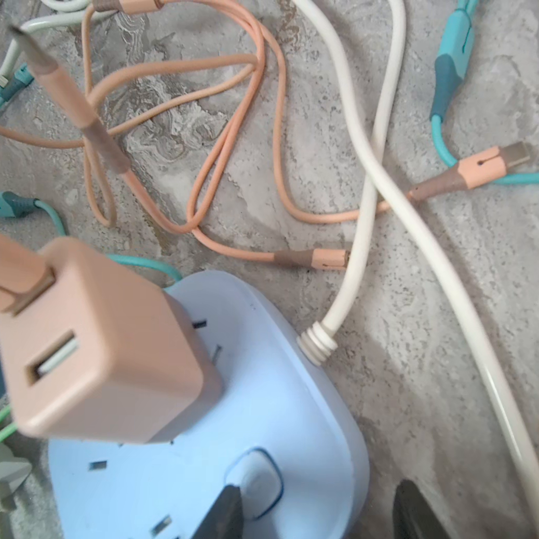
1. Suppose the frame were flipped horizontally; would the teal plug at [457, 40] then be leftward of the pale blue rounded socket block at [135, 496]?
yes
2. If the photo were rotated 90 degrees clockwise, would the white plug at [0, 474] appear above or below the teal plug at [457, 40]?
above
3. If the white plug at [0, 474] stays put and the pale blue rounded socket block at [135, 496] is nudged sideways toward it, is the pale blue rounded socket block at [135, 496] nudged left or right?
left
